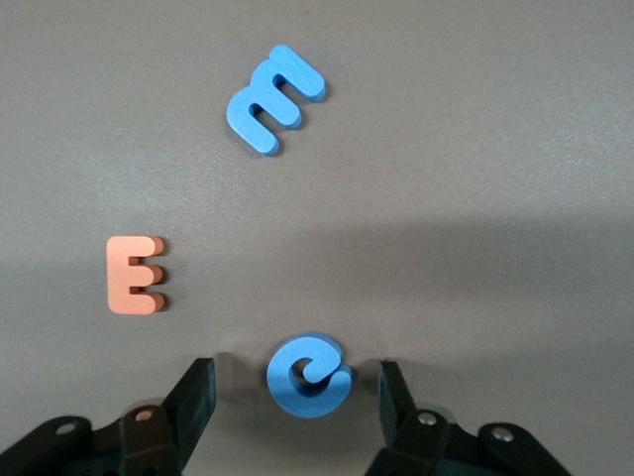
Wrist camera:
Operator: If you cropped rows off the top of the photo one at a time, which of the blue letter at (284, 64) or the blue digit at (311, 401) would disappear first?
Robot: The blue letter
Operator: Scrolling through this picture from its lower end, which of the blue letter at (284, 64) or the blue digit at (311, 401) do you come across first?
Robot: The blue digit
